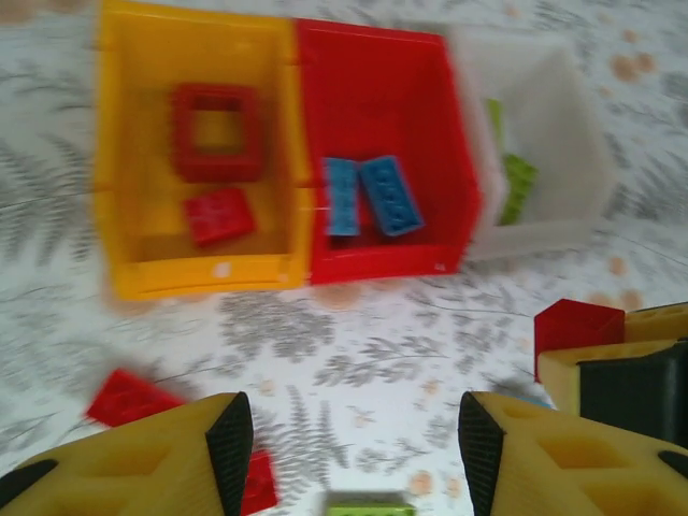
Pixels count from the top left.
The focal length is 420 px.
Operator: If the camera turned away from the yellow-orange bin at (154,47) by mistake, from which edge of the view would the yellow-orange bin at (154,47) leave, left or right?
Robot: left
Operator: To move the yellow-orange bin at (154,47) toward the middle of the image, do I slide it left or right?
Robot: right
